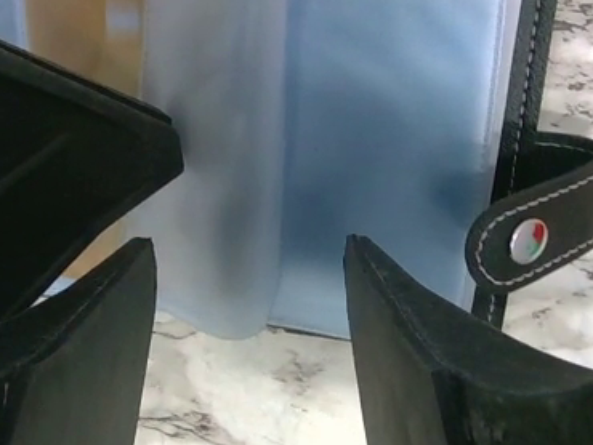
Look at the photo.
The gold credit card at pixel (x=82, y=18) left of the gripper?
yes
Work out how far left or right the card holder at pixel (x=345, y=87) is from the claw. (Unit: m) Round it. Positive means left.
-0.02
How far forward along the approach axis does the gold credit card at pixel (x=82, y=18) sit relative to the gripper's fingertips in m? Round it.
0.05
